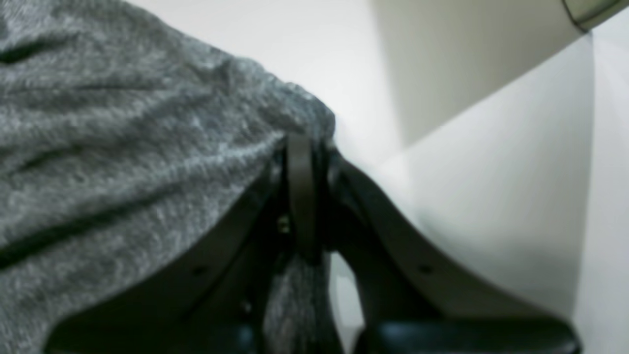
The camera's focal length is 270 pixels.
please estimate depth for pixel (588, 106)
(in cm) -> 18.2
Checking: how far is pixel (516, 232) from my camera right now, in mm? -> 151
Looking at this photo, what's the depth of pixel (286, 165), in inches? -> 3.9
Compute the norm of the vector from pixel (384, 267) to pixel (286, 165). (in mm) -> 51
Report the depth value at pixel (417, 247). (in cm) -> 6.3
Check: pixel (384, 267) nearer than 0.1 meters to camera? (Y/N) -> Y.
